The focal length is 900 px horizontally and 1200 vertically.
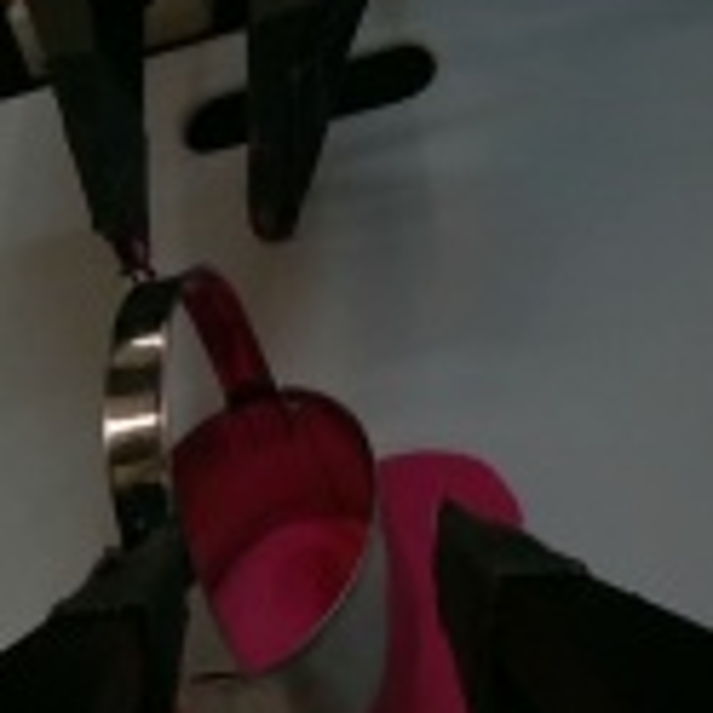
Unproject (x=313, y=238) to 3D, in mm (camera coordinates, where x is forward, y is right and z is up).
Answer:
(269, -13, 26)

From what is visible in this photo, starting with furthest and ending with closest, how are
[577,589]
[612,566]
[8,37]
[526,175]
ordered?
[8,37], [526,175], [612,566], [577,589]

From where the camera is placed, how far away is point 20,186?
304mm

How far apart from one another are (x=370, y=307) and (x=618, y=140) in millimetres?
80

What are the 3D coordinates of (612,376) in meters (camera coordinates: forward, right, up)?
(0.230, 0.062, -0.004)

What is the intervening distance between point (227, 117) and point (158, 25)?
51 millimetres

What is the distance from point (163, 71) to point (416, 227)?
4.41 inches

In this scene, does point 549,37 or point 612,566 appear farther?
point 549,37

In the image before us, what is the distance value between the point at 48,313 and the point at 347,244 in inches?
3.68

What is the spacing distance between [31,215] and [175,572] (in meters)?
0.19

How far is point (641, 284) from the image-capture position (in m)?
0.24

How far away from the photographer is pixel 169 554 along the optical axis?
0.425ft

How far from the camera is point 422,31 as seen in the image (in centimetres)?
30.7

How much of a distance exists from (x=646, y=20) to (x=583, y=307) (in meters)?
0.09

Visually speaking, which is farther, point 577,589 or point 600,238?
point 600,238

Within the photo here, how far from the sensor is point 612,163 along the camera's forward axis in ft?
0.87

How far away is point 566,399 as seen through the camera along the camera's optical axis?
0.23m

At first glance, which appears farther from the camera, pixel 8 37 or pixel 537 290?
pixel 8 37

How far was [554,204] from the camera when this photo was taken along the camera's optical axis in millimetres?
260

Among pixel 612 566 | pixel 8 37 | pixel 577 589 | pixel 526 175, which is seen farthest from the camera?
pixel 8 37

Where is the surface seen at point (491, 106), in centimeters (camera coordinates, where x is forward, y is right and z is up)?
(28.4, 4.0, 5.6)

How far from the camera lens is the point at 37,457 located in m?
0.25

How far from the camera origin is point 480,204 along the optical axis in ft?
0.87
